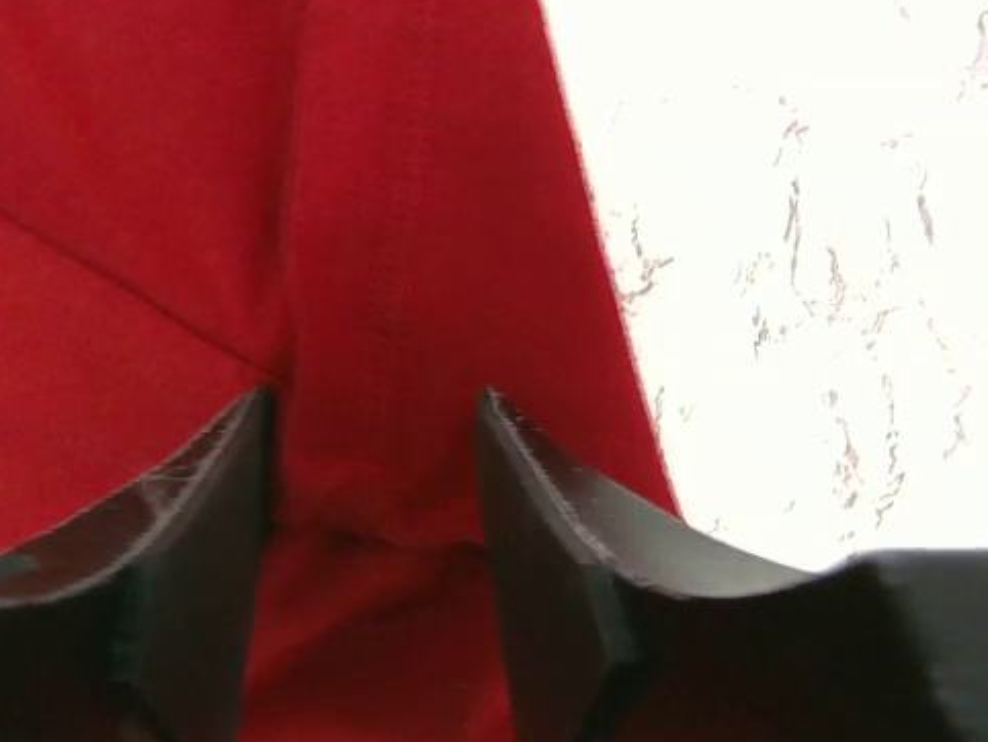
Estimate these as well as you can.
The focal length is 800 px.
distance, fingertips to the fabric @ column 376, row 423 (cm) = 0.3
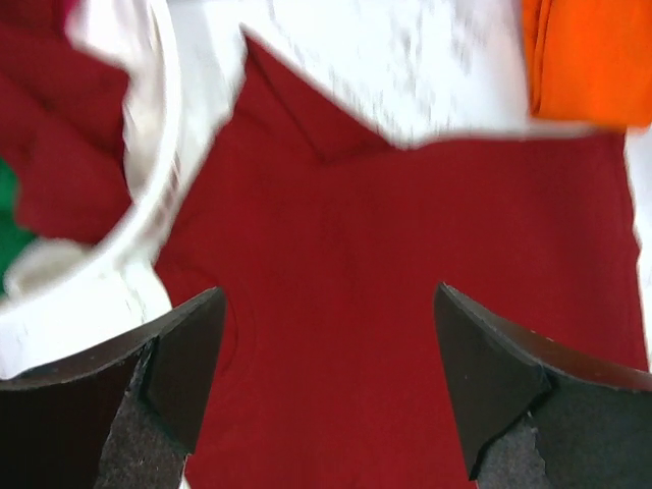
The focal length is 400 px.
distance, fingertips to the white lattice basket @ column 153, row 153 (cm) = 24.1
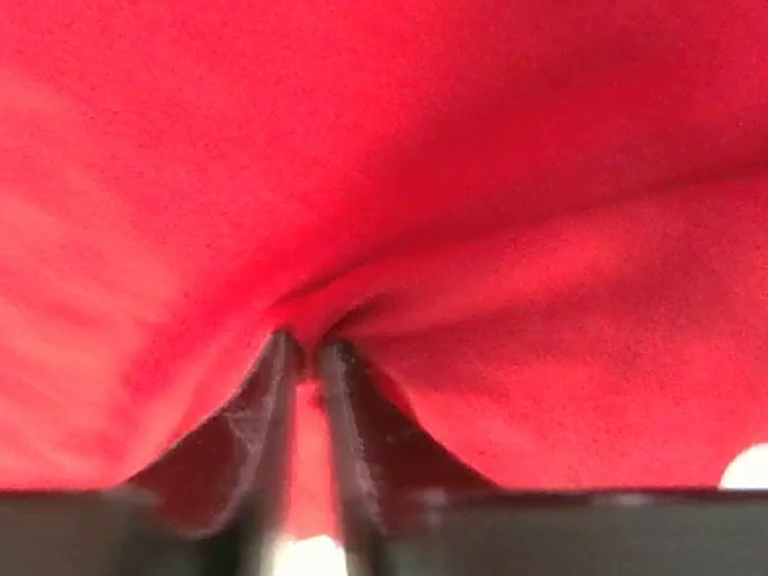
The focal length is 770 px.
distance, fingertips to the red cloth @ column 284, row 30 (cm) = 6.1
